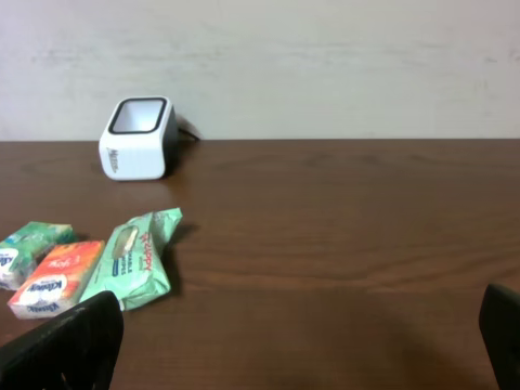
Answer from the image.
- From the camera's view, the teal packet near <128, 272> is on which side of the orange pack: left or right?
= right
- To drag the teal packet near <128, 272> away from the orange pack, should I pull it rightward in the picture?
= yes
